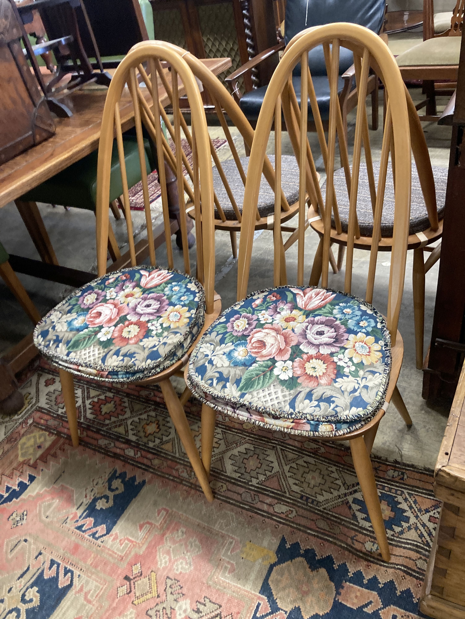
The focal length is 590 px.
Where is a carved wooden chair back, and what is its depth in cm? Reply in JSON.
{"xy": [304, 155], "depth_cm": 118.2}
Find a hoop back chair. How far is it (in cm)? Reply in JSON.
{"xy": [301, 321], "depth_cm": 120.6}
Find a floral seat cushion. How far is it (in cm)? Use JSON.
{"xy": [295, 361], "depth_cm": 112.6}
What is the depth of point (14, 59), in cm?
142.5
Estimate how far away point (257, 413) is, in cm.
107.0
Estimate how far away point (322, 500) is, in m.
1.359
